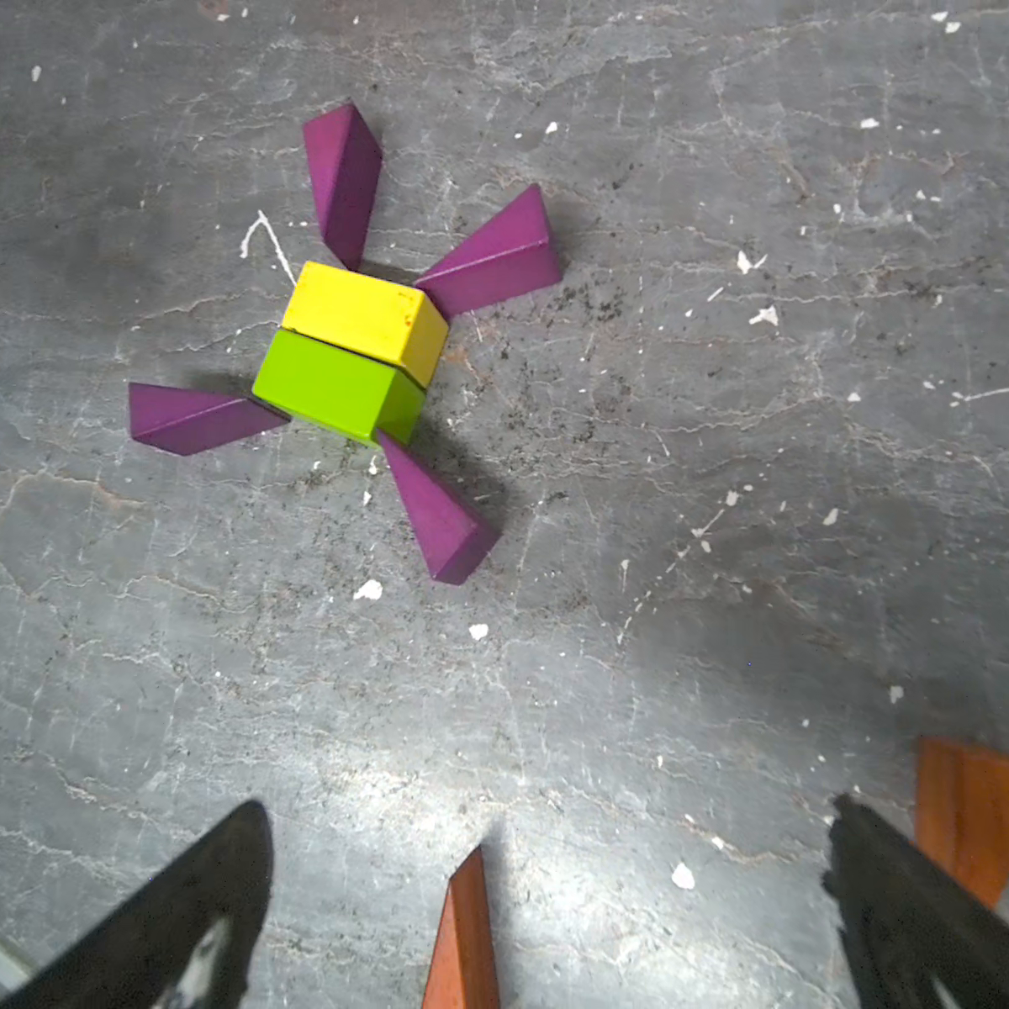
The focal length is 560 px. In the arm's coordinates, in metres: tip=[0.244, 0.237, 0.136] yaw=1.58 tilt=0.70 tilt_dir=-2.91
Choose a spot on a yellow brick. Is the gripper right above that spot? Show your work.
Yellow brick: pixel (375, 317)
Going straight down, the gripper lands at: (626, 724)
Offset right in the image ≈ -0.098 m
Offset up in the image ≈ 0.149 m
Image right, in the arm's axes = (cos(yaw), sin(yaw)) = (cos(1.58), sin(1.58)) = (-0.009, 1.000)
Image up, in the arm's axes = (-sin(yaw), cos(yaw)) = (-1.000, -0.009)
Move = offset right × image right + offset up × image up = -0.098 × (-0.009, 1.000) + 0.149 × (-1.000, -0.009) = (-0.148, -0.099) m
New position = tip + move = (0.244, 0.237) + (-0.148, -0.099) = (0.096, 0.138) m
Distance to move = √((-0.148)² + (-0.099)²) = 0.178 m
Lined up (within 0.02 m)? 0.178 ≥ 0.02, so no
